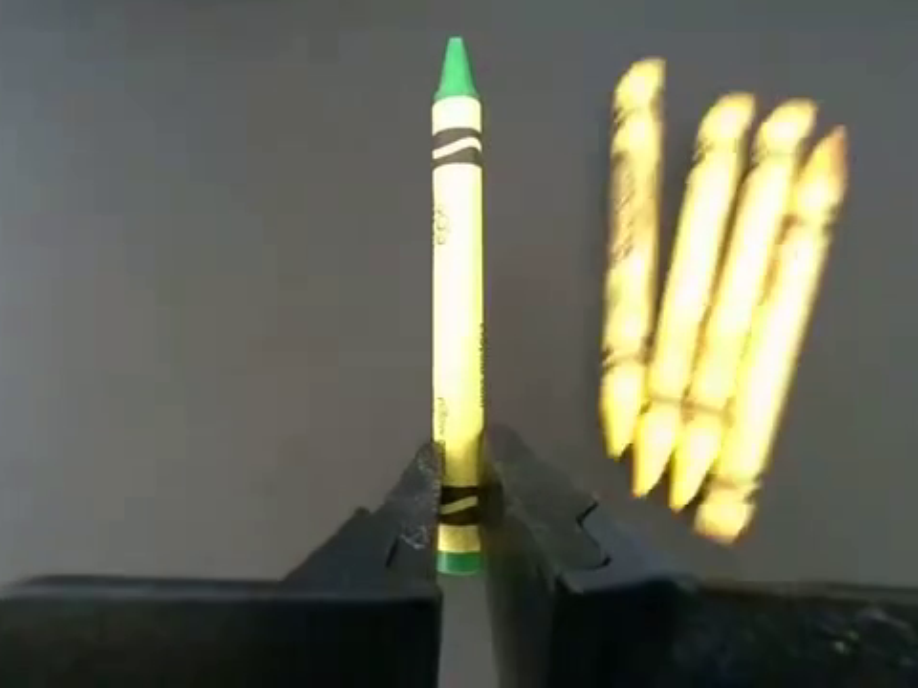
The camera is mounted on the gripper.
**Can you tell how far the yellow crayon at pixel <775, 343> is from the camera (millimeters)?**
The camera is 135mm from the yellow crayon at pixel <775, 343>.

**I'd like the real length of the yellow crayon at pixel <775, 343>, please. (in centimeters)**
I make the yellow crayon at pixel <775, 343> about 9.8cm.

